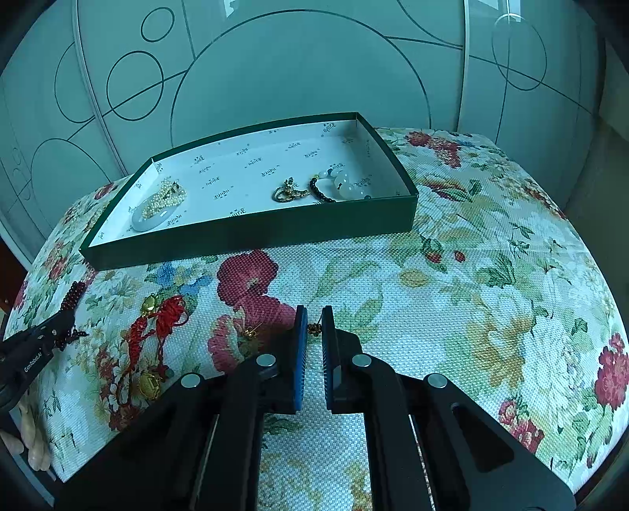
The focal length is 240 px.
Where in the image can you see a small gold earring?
(313, 328)

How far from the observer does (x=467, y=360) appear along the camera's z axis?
110mm

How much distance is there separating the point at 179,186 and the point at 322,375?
257 mm

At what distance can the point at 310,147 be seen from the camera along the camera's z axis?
29.6 cm

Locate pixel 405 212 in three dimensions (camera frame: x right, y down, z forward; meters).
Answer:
(0.065, -0.029, 0.165)

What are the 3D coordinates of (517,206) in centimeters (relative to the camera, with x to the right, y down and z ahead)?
(22.5, -5.2, 19.4)

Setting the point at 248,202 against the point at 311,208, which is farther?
the point at 248,202

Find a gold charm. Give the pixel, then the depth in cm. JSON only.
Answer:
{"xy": [287, 192], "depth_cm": 22.5}

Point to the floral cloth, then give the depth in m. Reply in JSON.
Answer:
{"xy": [491, 295], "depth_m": 0.135}

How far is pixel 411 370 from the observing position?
0.114m

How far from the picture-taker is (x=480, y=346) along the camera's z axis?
0.114 meters

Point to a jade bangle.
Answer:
(158, 207)

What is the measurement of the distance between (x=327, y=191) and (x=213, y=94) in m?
0.301

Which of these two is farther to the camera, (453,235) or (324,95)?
(324,95)

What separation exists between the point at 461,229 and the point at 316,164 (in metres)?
0.170

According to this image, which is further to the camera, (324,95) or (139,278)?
(324,95)

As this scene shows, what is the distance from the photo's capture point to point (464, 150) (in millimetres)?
280

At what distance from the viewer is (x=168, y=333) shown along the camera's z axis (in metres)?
0.140

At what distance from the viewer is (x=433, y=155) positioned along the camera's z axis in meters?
0.270

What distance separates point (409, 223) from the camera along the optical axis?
17.3 centimetres

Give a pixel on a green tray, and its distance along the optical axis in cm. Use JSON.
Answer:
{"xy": [252, 232], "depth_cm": 17.1}

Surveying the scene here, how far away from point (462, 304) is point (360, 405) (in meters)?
0.109
